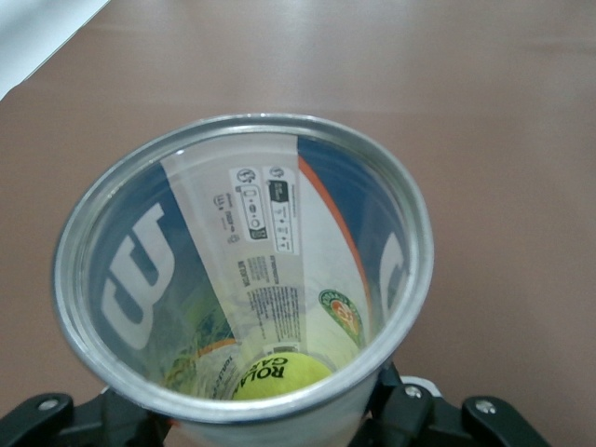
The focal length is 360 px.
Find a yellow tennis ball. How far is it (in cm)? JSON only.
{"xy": [280, 372], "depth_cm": 17.0}
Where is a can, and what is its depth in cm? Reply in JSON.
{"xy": [249, 237], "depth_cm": 15.2}
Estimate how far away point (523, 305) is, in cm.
29.0
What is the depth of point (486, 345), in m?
0.269
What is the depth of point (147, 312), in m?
0.125
